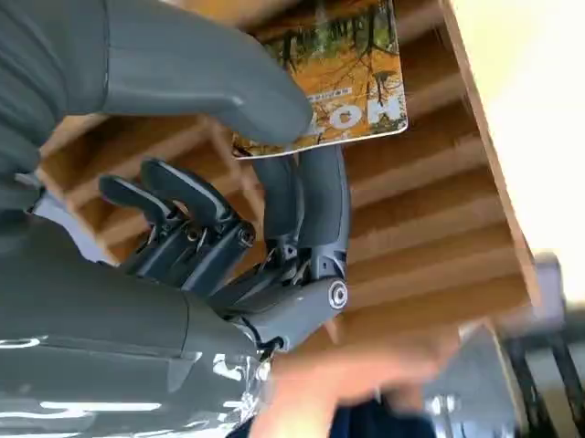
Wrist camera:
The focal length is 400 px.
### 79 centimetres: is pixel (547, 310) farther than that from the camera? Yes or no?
no

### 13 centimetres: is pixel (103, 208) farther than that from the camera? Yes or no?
yes

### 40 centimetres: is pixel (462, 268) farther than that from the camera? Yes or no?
no

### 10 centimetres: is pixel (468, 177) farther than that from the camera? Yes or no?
yes

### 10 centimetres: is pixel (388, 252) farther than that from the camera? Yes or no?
yes

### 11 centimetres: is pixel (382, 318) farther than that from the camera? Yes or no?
yes

